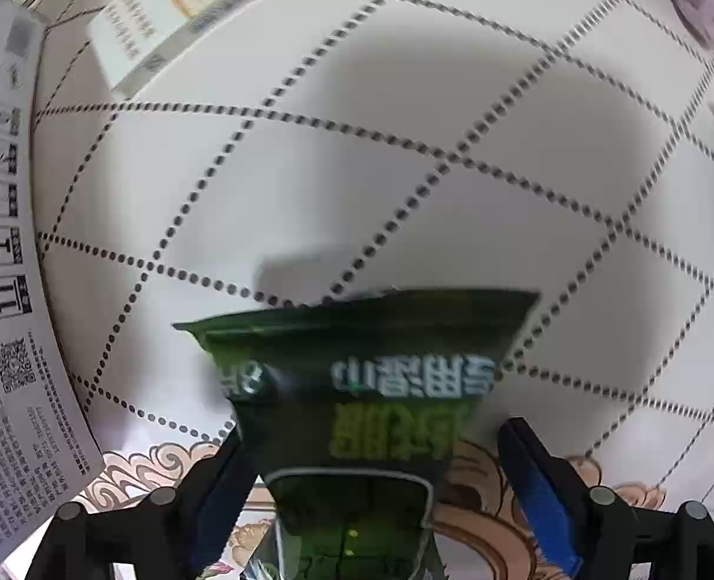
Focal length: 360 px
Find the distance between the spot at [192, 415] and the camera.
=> 3.6 inches.
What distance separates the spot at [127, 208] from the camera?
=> 3.4 inches.
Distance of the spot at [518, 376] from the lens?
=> 3.3 inches.
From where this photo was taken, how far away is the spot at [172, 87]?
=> 3.2 inches.
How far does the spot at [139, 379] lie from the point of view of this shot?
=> 3.6 inches.
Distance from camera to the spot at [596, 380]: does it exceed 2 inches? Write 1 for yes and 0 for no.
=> 1
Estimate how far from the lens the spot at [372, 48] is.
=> 3.0 inches.
